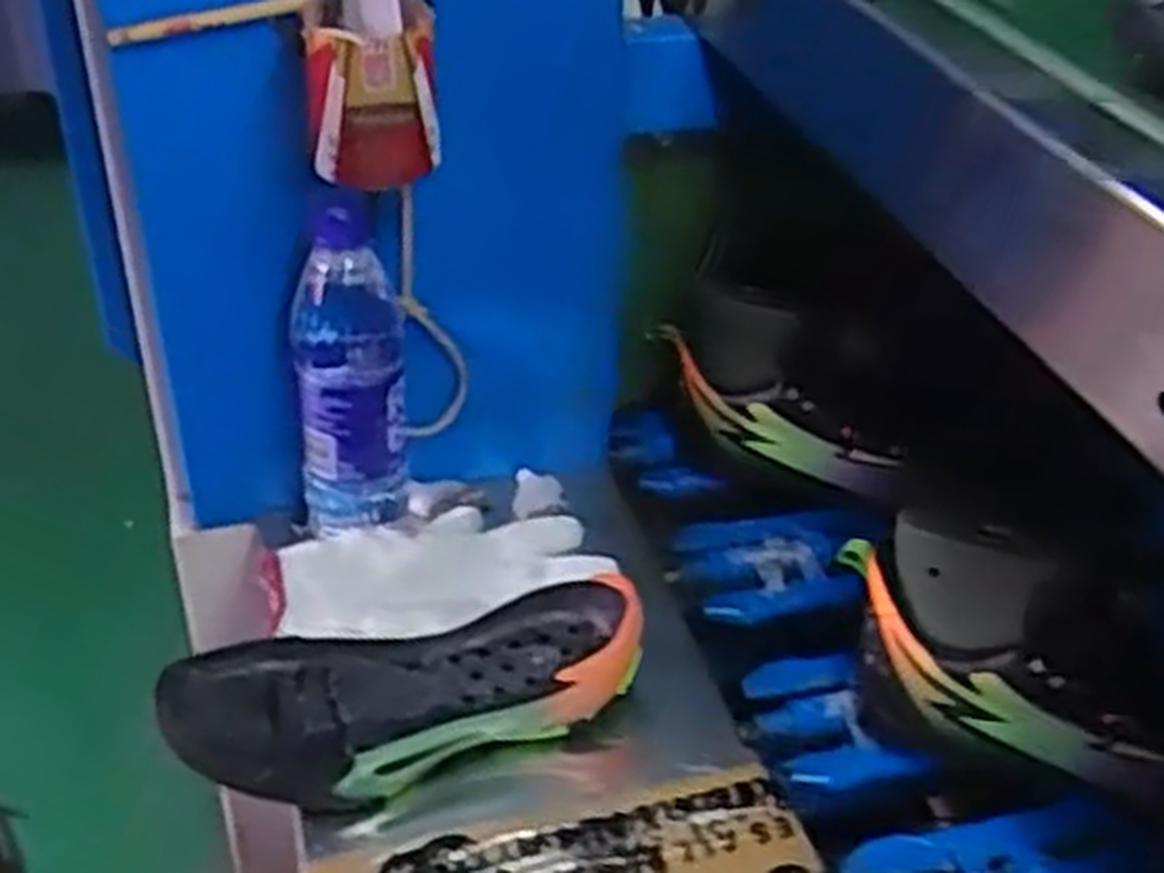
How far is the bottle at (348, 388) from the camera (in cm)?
79.8
